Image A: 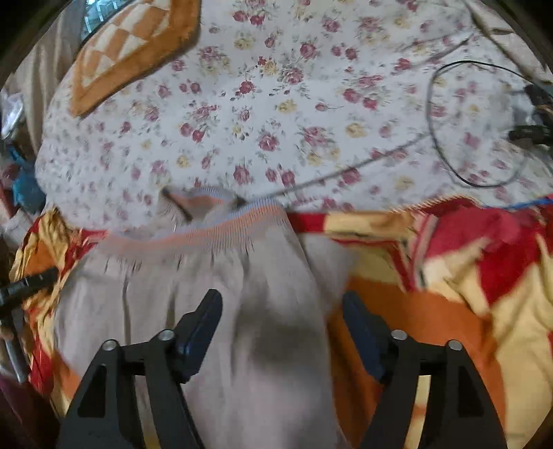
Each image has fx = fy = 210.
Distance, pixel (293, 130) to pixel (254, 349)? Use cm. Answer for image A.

26.1cm

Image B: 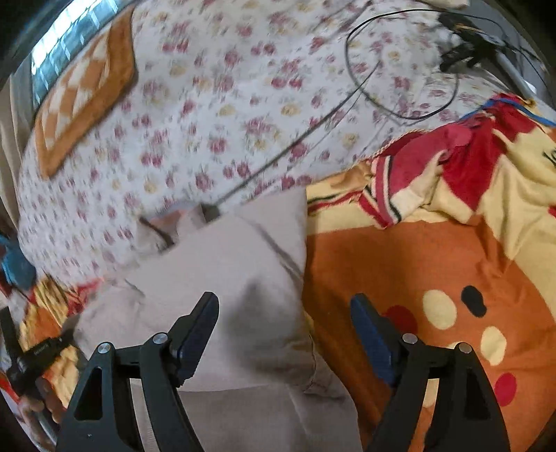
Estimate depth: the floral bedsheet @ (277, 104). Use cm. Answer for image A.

26.1cm

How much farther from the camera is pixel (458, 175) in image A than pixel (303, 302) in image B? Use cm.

3.8cm

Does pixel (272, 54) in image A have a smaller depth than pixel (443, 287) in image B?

no

